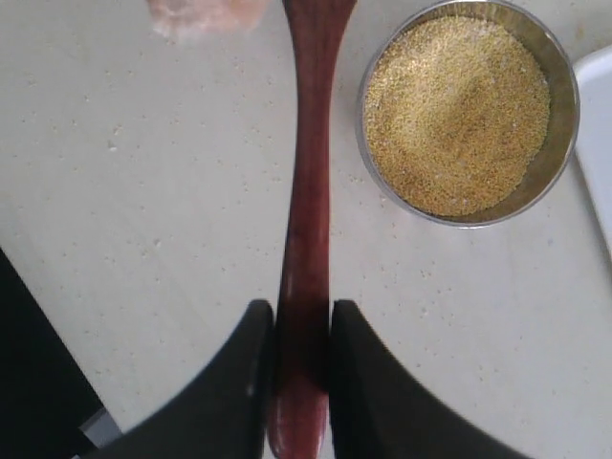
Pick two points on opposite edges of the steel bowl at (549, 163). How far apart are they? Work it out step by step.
True size ≈ 13.8 cm
Opposite edges: (358, 113), (579, 113)
Size in pixels = 579 − 358 = 221 px
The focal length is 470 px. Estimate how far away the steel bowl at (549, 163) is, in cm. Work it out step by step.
Distance from the camera = focal length × true size ÷ size in pixels = 470 × 13.8 ÷ 221 = 29.3 cm
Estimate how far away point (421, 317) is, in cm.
36.2
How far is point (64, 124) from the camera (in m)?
0.33
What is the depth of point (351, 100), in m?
0.34
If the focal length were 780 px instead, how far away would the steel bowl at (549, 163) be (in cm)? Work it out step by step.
Distance from the camera = focal length × true size ÷ size in pixels = 780 × 13.8 ÷ 221 = 48.7 cm
